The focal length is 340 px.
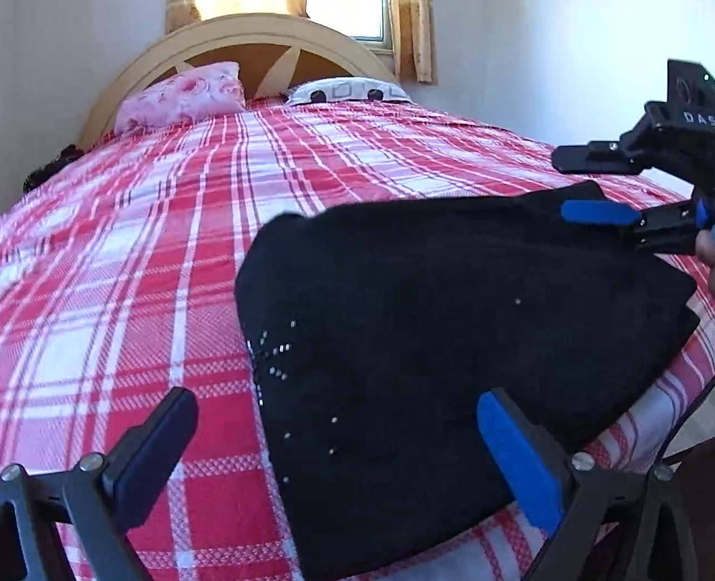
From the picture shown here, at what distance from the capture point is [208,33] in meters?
1.208

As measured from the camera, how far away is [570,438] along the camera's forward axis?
10.8 cm

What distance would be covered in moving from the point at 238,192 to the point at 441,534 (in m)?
0.370

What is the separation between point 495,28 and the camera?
5.161 feet

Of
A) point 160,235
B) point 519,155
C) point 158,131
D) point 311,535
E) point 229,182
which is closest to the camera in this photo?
point 311,535

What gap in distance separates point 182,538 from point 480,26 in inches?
104.08

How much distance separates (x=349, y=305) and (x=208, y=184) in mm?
331

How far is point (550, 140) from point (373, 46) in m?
1.169

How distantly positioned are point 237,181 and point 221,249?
0.174 m

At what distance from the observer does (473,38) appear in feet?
5.600

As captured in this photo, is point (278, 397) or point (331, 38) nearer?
point (278, 397)

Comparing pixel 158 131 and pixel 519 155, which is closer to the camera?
pixel 519 155

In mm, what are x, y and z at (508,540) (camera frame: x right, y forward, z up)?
(59, 92, -94)

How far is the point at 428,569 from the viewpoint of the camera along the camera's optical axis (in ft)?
0.281

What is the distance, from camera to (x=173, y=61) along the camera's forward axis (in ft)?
4.010

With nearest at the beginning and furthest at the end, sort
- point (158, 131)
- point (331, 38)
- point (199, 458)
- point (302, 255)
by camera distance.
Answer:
point (199, 458)
point (302, 255)
point (158, 131)
point (331, 38)

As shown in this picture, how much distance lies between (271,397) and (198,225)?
23.3 centimetres

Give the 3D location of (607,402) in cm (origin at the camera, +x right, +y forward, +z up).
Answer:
(11.3, 11.4, -4.9)

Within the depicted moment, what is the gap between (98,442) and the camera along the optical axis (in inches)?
4.24

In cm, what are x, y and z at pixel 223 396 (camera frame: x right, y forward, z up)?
(-6.1, 14.0, -4.9)

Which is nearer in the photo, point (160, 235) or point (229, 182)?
point (160, 235)

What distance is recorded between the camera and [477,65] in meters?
1.831

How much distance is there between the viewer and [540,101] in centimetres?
152.3
